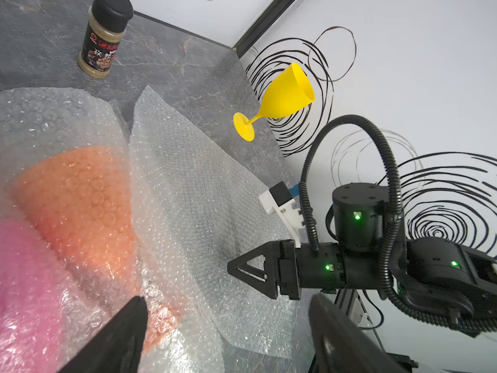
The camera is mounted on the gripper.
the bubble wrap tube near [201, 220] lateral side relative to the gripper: left
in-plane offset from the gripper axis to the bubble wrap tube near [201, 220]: 3.9 centimeters left and 12.0 centimeters down
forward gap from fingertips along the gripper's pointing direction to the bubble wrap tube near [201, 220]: 21.4 centimeters
